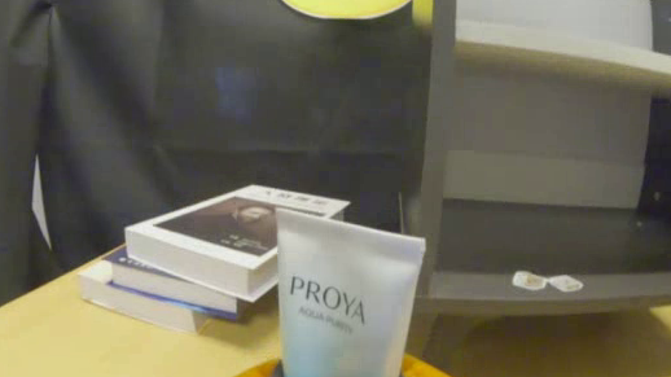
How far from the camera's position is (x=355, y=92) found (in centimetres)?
73.3

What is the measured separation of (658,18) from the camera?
0.439 meters

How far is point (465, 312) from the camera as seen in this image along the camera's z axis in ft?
0.926

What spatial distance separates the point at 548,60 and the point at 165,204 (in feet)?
2.524

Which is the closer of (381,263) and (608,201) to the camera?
(381,263)

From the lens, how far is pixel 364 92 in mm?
732

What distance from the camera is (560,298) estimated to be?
0.269m

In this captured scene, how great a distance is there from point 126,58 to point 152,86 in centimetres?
9.7

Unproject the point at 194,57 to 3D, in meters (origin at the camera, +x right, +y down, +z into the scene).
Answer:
(-0.278, -0.289, 0.745)

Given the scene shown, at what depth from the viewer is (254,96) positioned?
2.467ft

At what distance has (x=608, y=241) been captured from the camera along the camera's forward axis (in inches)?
15.29

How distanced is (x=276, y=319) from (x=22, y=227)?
0.653 m

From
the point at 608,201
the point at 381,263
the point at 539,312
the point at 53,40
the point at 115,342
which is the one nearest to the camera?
the point at 381,263

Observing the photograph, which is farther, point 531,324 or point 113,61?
point 113,61

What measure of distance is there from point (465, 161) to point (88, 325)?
53.5 cm

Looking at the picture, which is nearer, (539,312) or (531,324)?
(539,312)

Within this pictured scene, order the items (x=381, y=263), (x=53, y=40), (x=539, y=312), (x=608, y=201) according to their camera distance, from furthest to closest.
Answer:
(x=53, y=40), (x=608, y=201), (x=539, y=312), (x=381, y=263)

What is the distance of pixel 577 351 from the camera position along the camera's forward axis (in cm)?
38.1

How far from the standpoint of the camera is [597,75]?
336 mm

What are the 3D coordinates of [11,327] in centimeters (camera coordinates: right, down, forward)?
(-38.1, 19.3, 35.0)

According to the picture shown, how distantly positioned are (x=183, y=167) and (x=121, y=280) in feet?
1.329

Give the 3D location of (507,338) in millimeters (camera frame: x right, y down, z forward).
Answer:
(197, 200, 422)

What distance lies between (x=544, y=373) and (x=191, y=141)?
0.736 metres
